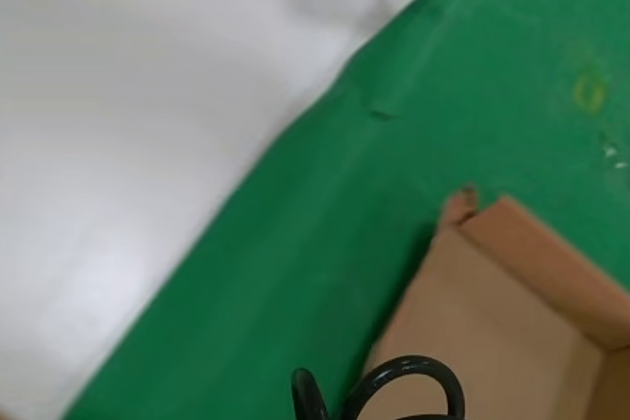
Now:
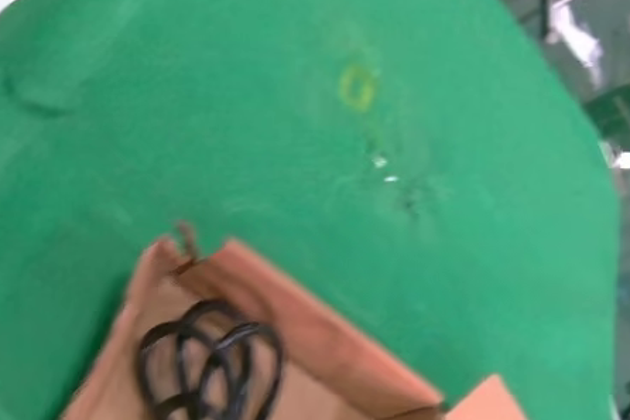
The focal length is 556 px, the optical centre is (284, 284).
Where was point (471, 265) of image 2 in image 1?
out of view
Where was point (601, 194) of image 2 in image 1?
out of view
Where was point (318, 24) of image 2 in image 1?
[555, 44]
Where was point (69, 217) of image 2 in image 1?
[390, 185]
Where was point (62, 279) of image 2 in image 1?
[388, 223]
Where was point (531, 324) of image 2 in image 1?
out of view
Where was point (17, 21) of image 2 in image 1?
[363, 64]
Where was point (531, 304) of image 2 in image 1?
out of view
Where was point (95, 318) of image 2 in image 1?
[407, 250]
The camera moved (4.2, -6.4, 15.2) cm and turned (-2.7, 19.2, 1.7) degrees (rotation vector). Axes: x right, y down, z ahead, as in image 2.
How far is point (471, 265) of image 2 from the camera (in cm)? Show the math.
In image 1: out of view, so can't triangulate
Depth ≈ 49.6 cm
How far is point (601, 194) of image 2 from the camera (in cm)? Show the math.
In image 1: out of view, so can't triangulate
Depth ≈ 71.6 cm
